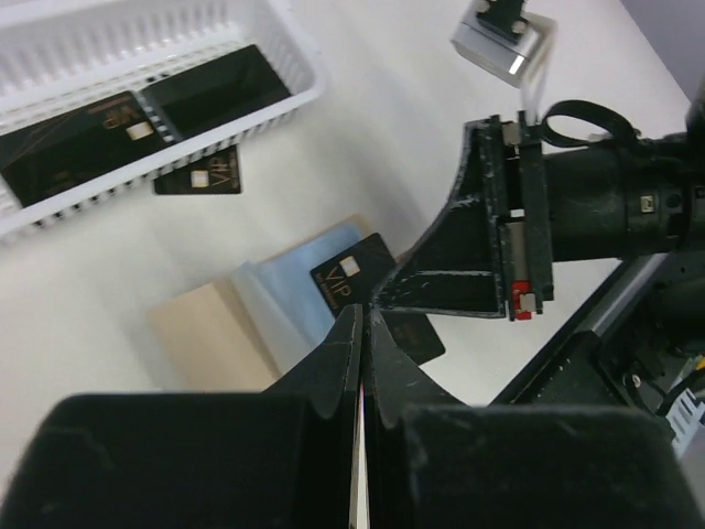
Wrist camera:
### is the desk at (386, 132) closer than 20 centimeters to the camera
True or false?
False

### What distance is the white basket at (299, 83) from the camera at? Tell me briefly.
About 29.3 centimeters.

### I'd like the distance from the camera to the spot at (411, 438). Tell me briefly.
Looks like 3.3 centimeters.

